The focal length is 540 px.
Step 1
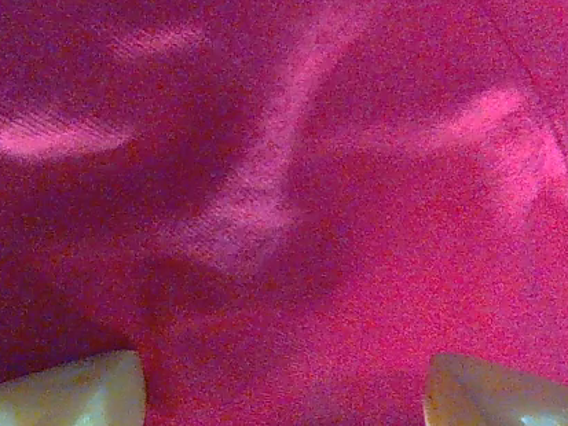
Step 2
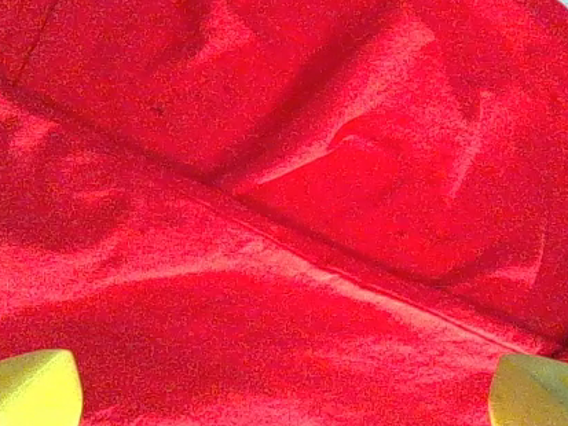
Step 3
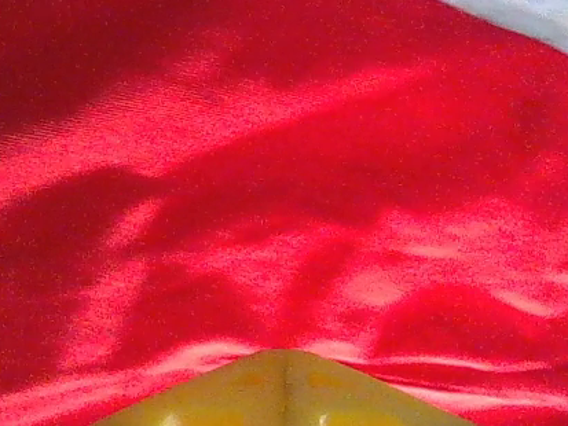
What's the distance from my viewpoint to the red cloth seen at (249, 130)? 0.135 metres
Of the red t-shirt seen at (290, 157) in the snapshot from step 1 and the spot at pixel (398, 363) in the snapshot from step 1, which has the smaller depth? The red t-shirt seen at (290, 157) in the snapshot from step 1
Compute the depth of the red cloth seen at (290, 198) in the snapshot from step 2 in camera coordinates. 0.274 metres
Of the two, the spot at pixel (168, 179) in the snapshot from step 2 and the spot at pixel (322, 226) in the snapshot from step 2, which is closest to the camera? The spot at pixel (168, 179) in the snapshot from step 2
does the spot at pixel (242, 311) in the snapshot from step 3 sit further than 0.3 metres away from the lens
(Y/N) N
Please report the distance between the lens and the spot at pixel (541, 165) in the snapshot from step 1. 0.116 metres
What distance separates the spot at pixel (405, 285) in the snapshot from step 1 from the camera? 0.112 metres
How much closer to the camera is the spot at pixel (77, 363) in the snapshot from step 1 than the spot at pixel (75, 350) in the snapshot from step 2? 0.141 metres
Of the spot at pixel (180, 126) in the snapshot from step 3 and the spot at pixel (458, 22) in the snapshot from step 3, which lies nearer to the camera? The spot at pixel (180, 126) in the snapshot from step 3
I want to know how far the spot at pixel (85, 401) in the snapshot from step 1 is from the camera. 0.072 metres
